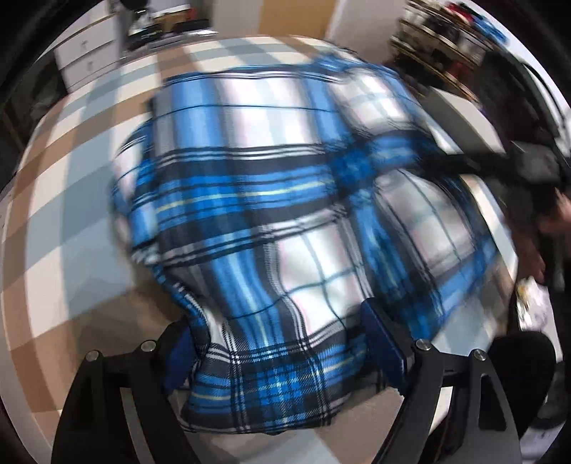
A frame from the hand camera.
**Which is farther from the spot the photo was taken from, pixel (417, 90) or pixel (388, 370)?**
pixel (417, 90)

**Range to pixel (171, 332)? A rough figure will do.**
3 inches

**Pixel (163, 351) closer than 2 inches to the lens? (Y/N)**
N

